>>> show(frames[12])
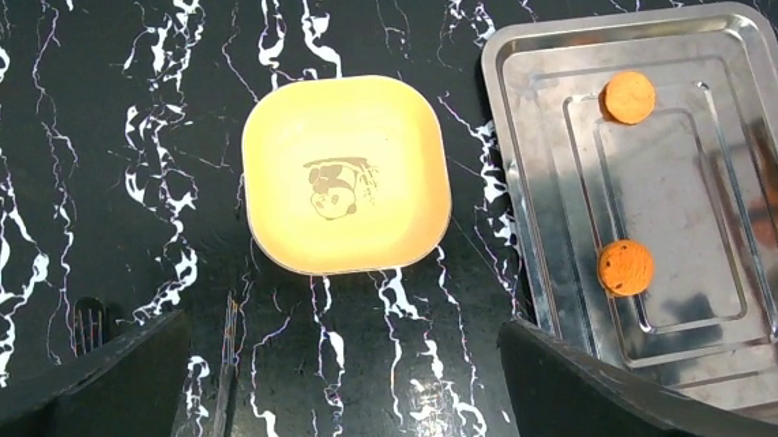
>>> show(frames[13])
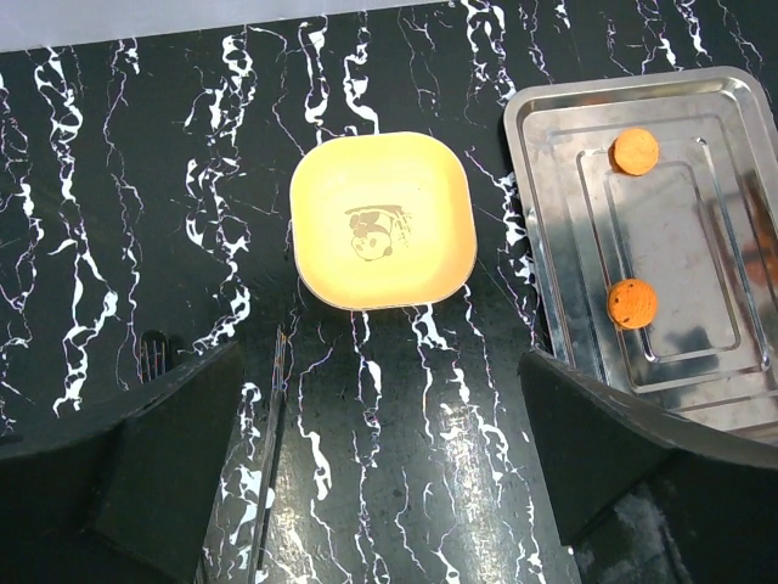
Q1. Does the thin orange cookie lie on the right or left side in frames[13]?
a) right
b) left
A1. a

